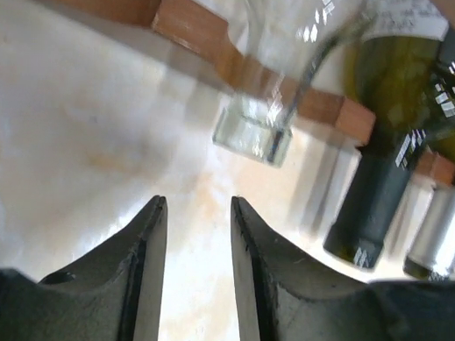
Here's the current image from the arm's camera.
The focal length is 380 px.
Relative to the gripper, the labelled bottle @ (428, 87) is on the right.
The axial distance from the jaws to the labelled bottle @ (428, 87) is 0.066m.
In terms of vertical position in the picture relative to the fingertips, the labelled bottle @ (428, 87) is further up.
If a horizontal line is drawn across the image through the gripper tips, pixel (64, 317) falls below it.
